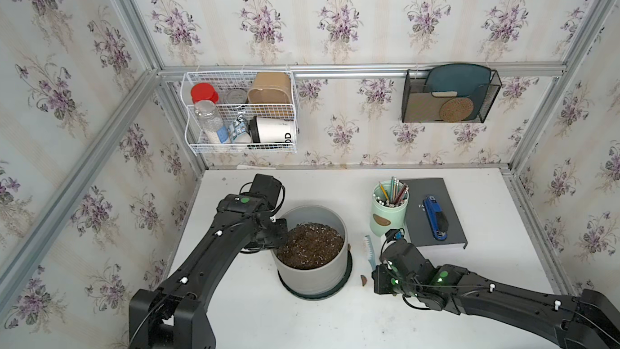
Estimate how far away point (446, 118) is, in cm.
101.6
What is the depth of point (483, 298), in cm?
54.2
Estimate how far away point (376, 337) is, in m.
0.844
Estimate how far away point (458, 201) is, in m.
1.127
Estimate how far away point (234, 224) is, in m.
0.555
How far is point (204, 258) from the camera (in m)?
0.493
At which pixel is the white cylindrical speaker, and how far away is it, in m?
(261, 130), 0.932 m
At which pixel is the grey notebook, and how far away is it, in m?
(432, 220), 1.010 m
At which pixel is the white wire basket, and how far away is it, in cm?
(225, 115), 95.8 cm
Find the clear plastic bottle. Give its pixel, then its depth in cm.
(209, 119), 87.2 cm
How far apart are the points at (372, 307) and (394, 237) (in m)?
0.241
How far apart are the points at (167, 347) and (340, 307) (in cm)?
52.0
